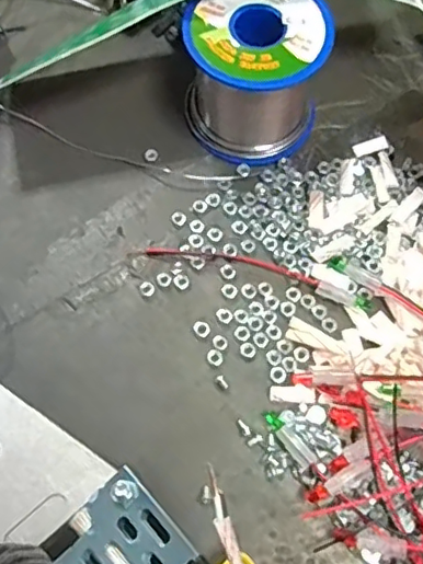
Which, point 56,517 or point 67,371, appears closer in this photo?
point 56,517

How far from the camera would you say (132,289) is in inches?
11.65

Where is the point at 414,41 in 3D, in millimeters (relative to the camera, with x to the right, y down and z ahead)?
(116, -138, 358)

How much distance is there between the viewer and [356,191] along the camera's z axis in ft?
1.027

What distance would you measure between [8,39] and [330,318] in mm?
231

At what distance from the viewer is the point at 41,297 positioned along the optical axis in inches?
11.63

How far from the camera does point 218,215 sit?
31.1 cm

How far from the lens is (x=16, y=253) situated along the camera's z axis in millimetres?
303

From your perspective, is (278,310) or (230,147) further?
(230,147)

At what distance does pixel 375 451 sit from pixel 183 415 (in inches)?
3.17

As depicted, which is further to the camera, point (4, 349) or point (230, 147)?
point (230, 147)

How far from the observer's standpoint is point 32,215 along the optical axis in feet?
1.023

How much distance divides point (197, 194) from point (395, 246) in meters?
0.099

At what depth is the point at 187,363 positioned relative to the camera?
285mm

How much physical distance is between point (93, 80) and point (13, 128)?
50 mm

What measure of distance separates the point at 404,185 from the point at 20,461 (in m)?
0.216

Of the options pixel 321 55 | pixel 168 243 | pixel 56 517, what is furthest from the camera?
pixel 168 243

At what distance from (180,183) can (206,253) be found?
0.137 feet

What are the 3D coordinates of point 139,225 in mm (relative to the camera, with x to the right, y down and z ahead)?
(-35, -28, 311)

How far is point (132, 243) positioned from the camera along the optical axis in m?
0.307

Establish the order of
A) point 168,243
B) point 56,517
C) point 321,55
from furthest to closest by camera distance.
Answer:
1. point 168,243
2. point 321,55
3. point 56,517

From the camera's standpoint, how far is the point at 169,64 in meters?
0.348

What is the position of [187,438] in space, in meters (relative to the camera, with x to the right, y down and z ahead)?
(-0.010, 0.066, 0.274)
